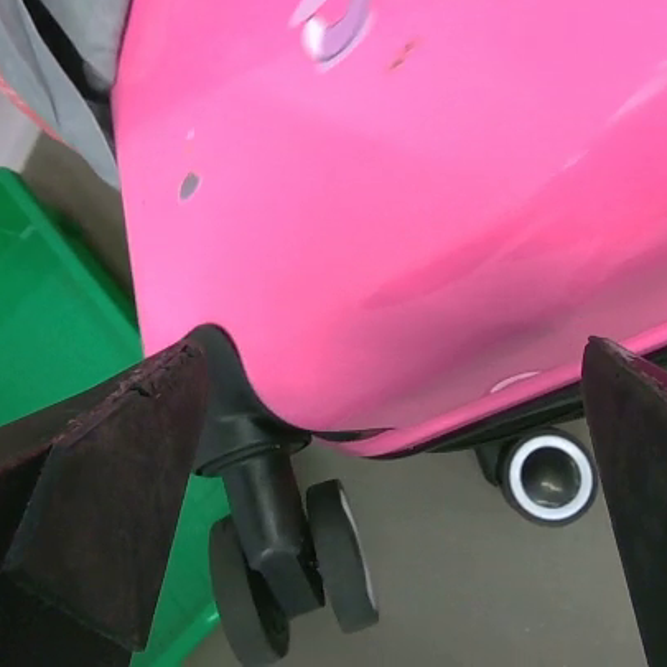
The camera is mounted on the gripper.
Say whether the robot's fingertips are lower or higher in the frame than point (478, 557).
In the frame, the robot's fingertips appear higher than point (478, 557).

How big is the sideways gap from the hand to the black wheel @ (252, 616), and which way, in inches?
1.9 inches left, more or less.

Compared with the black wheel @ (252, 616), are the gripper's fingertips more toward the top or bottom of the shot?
The gripper's fingertips are nearer the top of the shot than the black wheel @ (252, 616).

